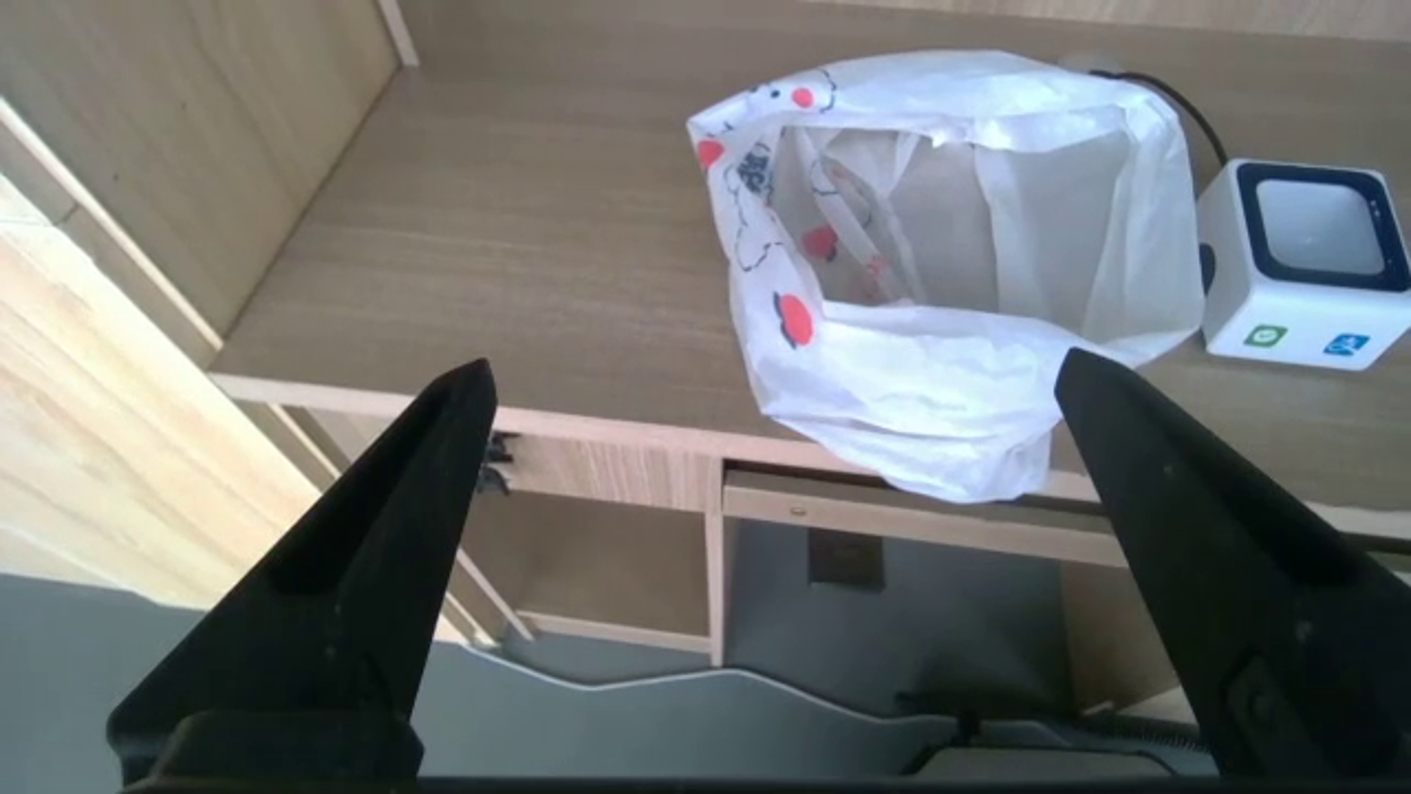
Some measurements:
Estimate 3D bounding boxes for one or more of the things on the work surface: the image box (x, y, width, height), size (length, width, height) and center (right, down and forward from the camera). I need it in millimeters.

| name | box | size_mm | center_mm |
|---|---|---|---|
| white plastic bag | [688, 53, 516, 450] | [289, 288, 100] | [151, -88, 434] |

